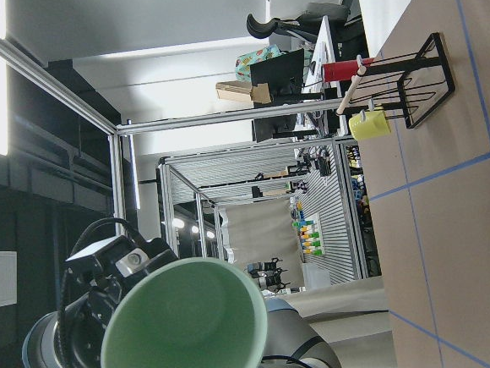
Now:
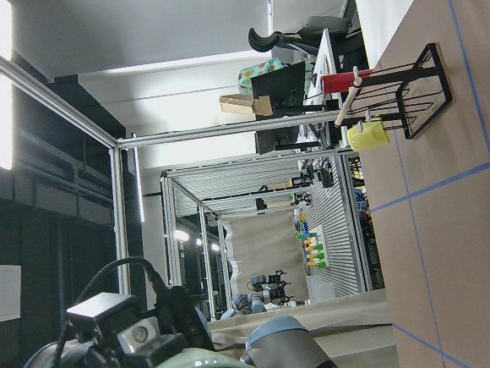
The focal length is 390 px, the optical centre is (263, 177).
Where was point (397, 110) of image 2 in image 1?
[398, 99]
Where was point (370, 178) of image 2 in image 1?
[370, 167]
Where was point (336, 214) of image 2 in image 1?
[333, 202]
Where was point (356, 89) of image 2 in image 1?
[359, 78]
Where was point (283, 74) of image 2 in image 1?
[282, 62]
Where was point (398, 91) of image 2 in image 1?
[400, 81]
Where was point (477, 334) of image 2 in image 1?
[474, 320]
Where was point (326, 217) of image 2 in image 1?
[323, 205]
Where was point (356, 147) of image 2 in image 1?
[358, 136]
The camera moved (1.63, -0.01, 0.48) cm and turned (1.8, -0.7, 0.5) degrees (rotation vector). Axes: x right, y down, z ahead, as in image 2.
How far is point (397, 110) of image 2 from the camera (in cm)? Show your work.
Same point in image 1: (398, 99)
Lens distortion: small
Corrected for the turn = (398, 99) rotated by (-1.8, 0.7, -0.5) degrees = (402, 110)
Shift in x = 402 - 397 = 5 px, too small to triangulate
Estimated depth ≈ 104.4 cm
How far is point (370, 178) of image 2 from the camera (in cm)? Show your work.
Same point in image 1: (370, 167)
Lens distortion: small
Corrected for the turn = (370, 167) rotated by (-1.8, 0.7, -0.5) degrees = (375, 178)
Shift in x = 375 - 370 = 5 px, too small to triangulate
Estimated depth ≈ 138.7 cm
